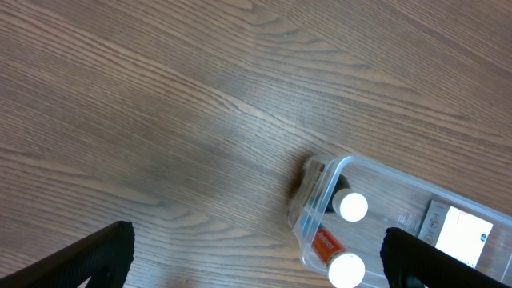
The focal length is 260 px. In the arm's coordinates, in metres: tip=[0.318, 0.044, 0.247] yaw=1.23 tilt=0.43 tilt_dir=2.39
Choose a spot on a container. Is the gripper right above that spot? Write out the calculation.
Container: pixel (401, 195)
Where the gripper would land: (222, 158)
Gap right in the image: about 0.271 m
Gap up in the image: about -0.060 m
Image right, in the arm's axes = (cos(yaw), sin(yaw)) = (cos(1.23), sin(1.23)) = (0.334, 0.942)
Image up, in the arm's axes = (-sin(yaw), cos(yaw)) = (-0.942, 0.334)
Move = gap right * image right + gap up * image up = 0.271 * (0.334, 0.942) + (-0.060) * (-0.942, 0.334) = (0.147, 0.235) m
Goal = tip + move = (0.318, 0.044) + (0.147, 0.235) = (0.465, 0.279) m
Length of the move = sqrt(0.147^2 + 0.235^2) = 0.277 m
Lined up (within 0.02 m)? 0.277 >= 0.02, so no
